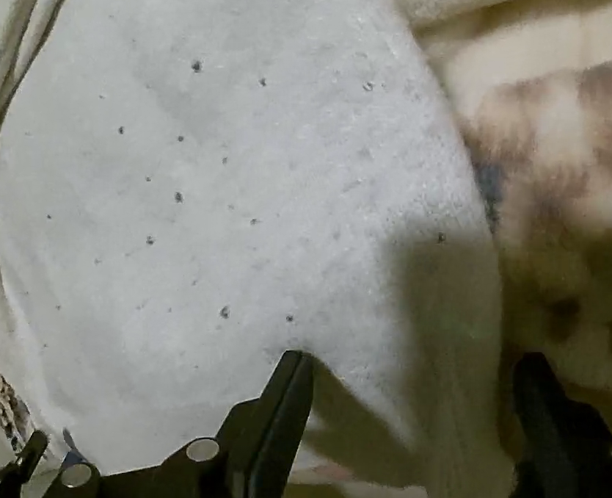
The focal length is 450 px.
Of the two, the spot at pixel (x=362, y=391) and the spot at pixel (x=150, y=137), the one nearest the camera is the spot at pixel (x=362, y=391).
Comparing the spot at pixel (x=228, y=492) and the spot at pixel (x=199, y=153), the more distant object is the spot at pixel (x=199, y=153).
Of the spot at pixel (x=488, y=360) and the spot at pixel (x=599, y=487), the more remote from the camera is the spot at pixel (x=488, y=360).
The distance from the camera to the spot at pixel (x=319, y=271) comes out to 11cm.
The actual distance between the spot at pixel (x=362, y=391) and the spot at pixel (x=199, y=153) is close to 8cm.
